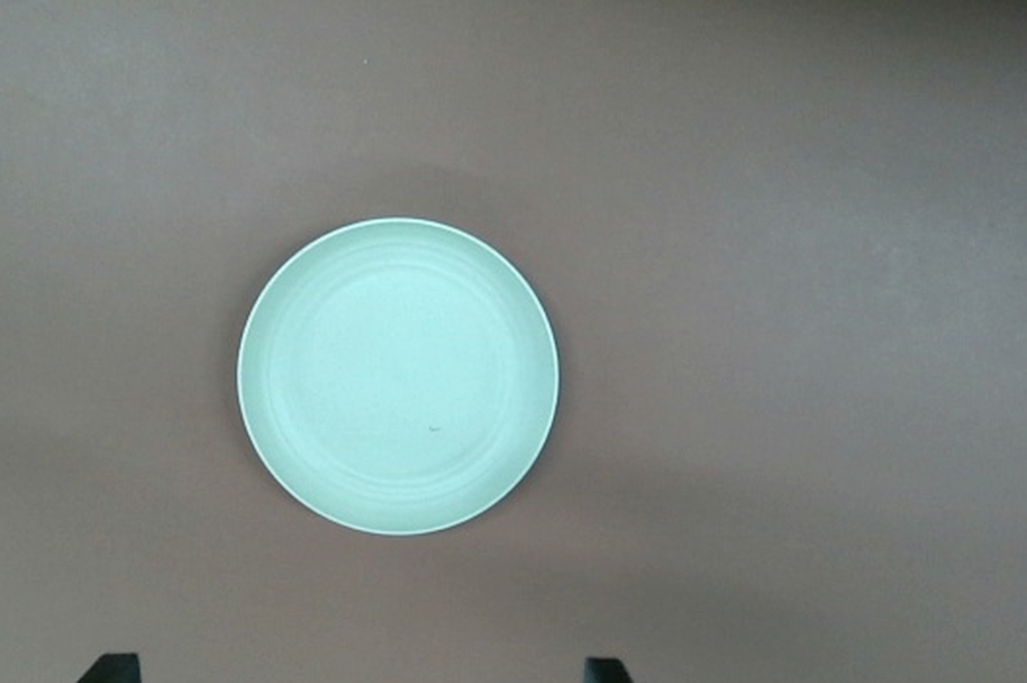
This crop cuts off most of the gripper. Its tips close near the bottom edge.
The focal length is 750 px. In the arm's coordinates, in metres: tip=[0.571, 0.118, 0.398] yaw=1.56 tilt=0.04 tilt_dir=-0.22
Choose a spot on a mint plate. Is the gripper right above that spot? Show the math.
Mint plate: pixel (398, 375)
Going straight down, the gripper lands at: (402, 400)
Error right in the picture: about -0.002 m
Error up in the picture: about 0.019 m
Picture right, in the arm's axes = (cos(yaw), sin(yaw)) = (cos(1.56), sin(1.56)) = (0.011, 1.000)
Picture up, in the arm's axes = (-sin(yaw), cos(yaw)) = (-1.000, 0.011)
Move = error right * picture right + error up * picture up = -0.002 * (0.011, 1.000) + 0.019 * (-1.000, 0.011) = (-0.019, -0.002) m
Goal = tip + move = (0.571, 0.118) + (-0.019, -0.002) = (0.552, 0.116) m
Length of the move = sqrt((-0.019)^2 + (-0.002)^2) = 0.019 m
Lined up (within 0.02 m)? 0.019 < 0.02, so yes
